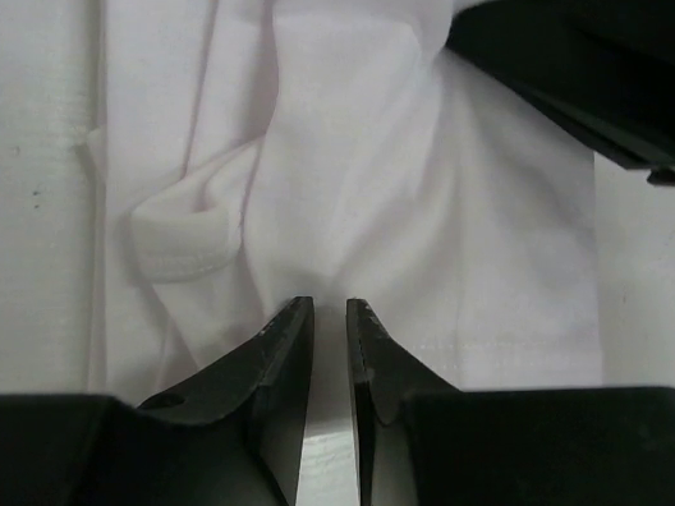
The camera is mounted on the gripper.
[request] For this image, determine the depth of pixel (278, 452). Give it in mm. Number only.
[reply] 85
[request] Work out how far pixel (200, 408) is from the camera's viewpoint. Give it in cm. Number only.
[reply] 7.1
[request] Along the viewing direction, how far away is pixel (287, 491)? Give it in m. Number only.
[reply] 0.097
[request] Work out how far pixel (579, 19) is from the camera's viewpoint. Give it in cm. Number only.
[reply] 15.5
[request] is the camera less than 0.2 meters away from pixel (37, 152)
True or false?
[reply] True.
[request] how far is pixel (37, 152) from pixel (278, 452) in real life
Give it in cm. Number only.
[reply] 9.3
